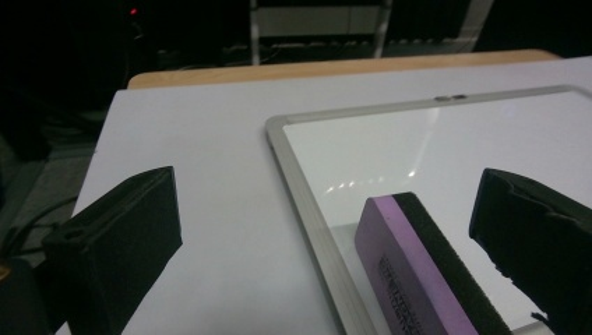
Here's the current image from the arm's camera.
Tell me the distance from the viewpoint to pixel (348, 23). Measure in cm.
177.5
If I'm looking through this camera, how far away is pixel (393, 254) in cm?
15.9
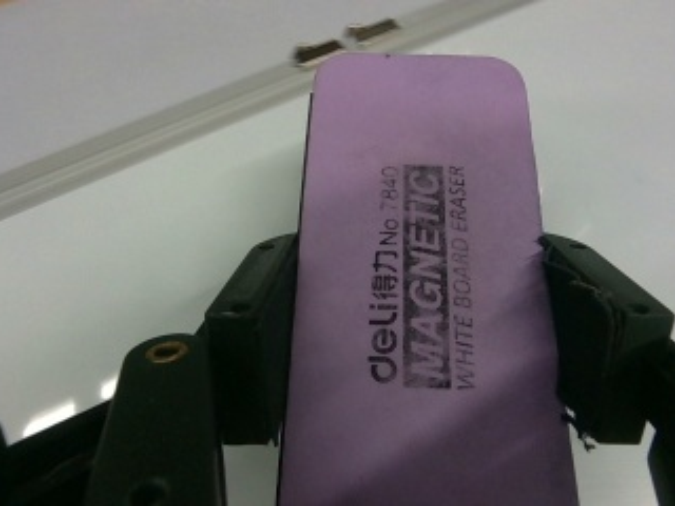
Tell me the distance from the viewpoint to pixel (562, 416). Measure in cm.
7.2
If I'm looking through this camera, how far away is pixel (328, 205) in cm?
9.0
